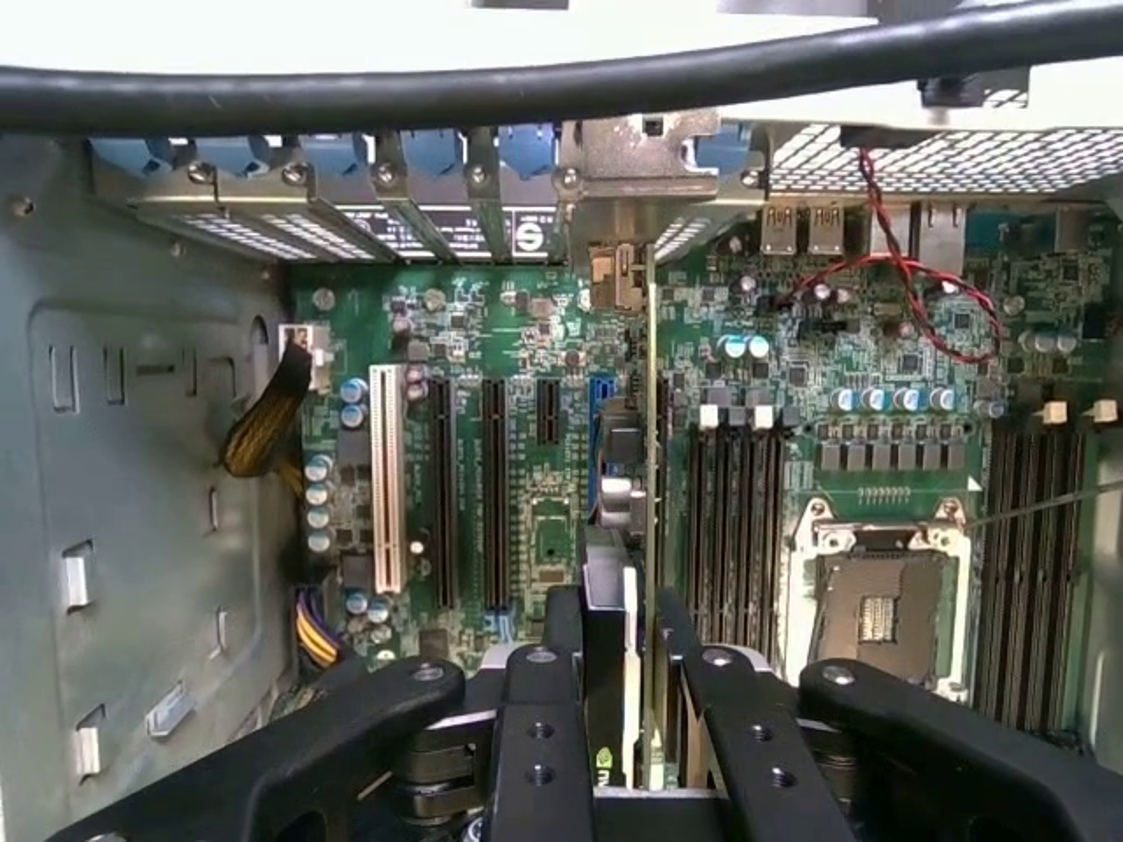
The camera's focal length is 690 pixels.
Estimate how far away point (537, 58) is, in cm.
11.0
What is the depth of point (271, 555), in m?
0.254
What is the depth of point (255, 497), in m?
0.243
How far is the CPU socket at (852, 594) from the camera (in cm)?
29.5
